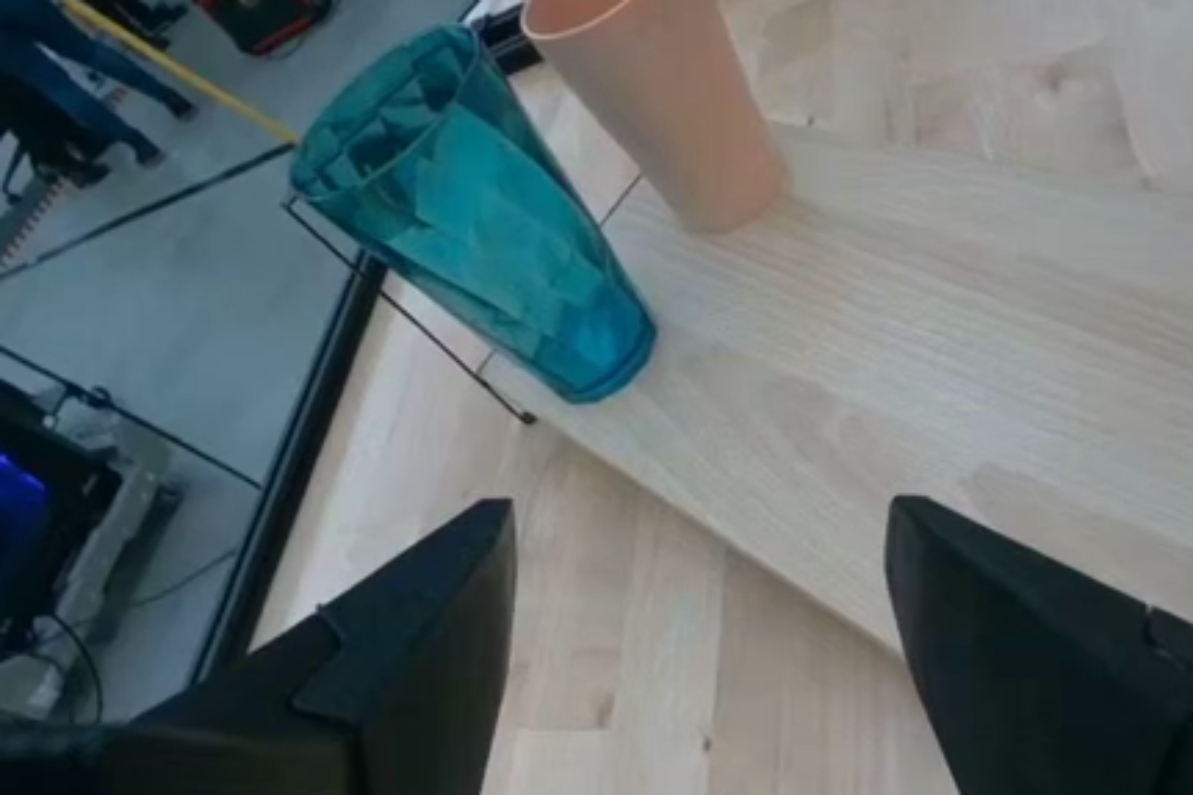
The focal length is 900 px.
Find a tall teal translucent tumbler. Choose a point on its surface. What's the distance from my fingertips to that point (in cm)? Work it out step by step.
Where the fingertips would meet: pixel (707, 545), depth: about 11.0 cm
Tall teal translucent tumbler: pixel (424, 167), depth: about 30.3 cm
Ahead = object depth - fingertip depth = 30.3 - 11.0 = 19.3 cm
Right of the fingertips: about -7.8 cm
Down from the fingertips: about -9.4 cm
Distance = sqrt(ahead^2 + right^2 + down^2) = sqrt(19.3^2 + (-7.8)^2 + (-9.4)^2) = 22.8 cm
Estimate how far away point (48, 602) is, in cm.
197.0
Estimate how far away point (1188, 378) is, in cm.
28.1
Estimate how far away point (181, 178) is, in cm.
358.9
